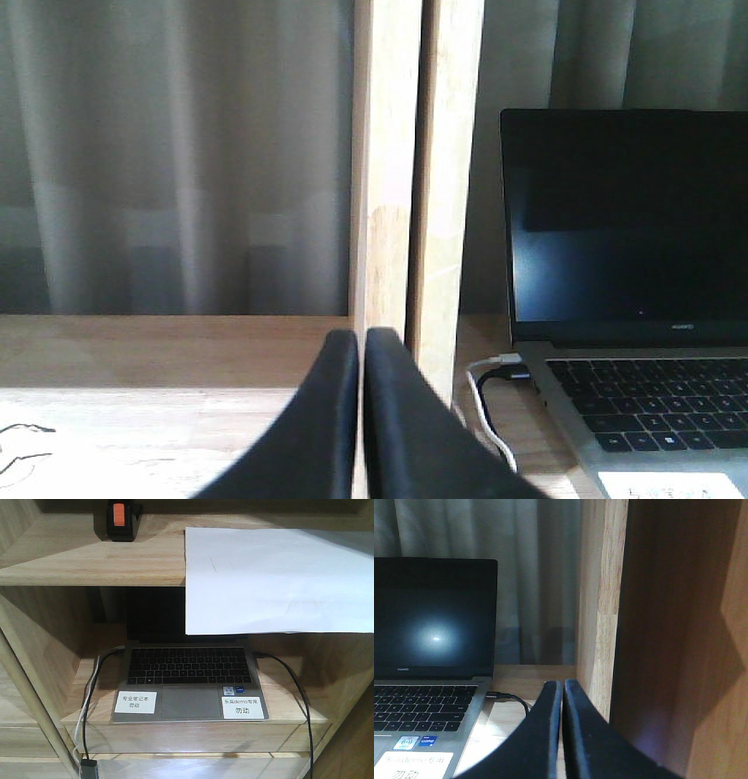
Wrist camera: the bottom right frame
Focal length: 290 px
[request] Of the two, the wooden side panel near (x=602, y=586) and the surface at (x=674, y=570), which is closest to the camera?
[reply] the wooden side panel near (x=602, y=586)
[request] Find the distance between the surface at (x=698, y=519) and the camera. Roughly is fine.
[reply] about 375 mm
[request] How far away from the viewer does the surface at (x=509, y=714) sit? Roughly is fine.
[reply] about 437 mm
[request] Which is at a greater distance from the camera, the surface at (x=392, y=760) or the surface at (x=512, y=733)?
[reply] the surface at (x=392, y=760)
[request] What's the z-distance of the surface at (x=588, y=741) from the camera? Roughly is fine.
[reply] about 74 mm
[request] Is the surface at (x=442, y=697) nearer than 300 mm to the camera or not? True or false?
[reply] false
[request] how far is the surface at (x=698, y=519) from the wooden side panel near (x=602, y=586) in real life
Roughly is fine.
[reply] about 220 mm
